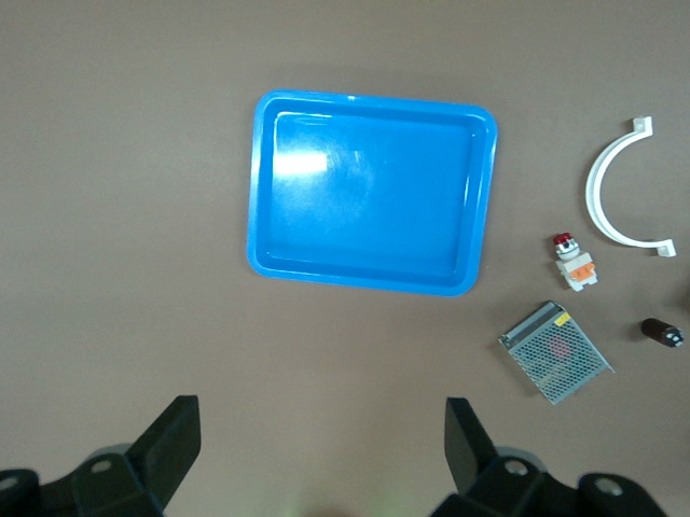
depth at the surface at 487,169: 0.567 meters.
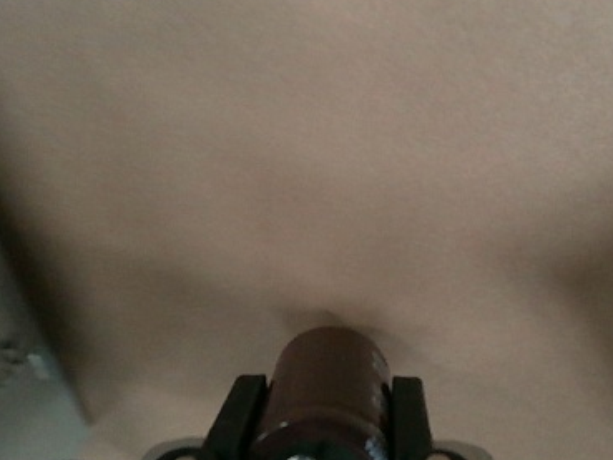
depth at the surface at 98,158: 0.163 meters.
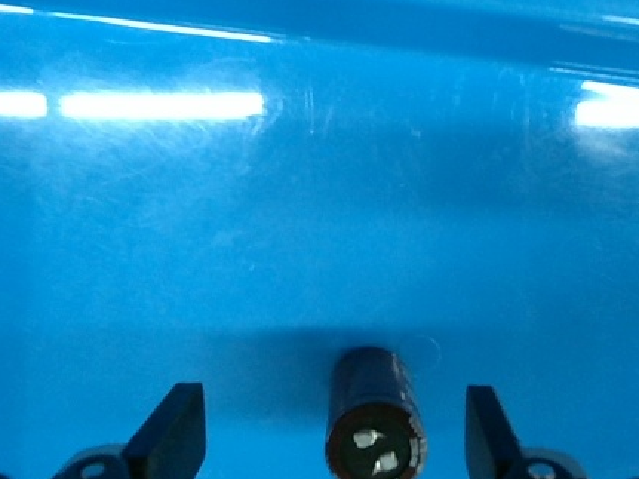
depth at the surface at 326,22: 0.184 meters.
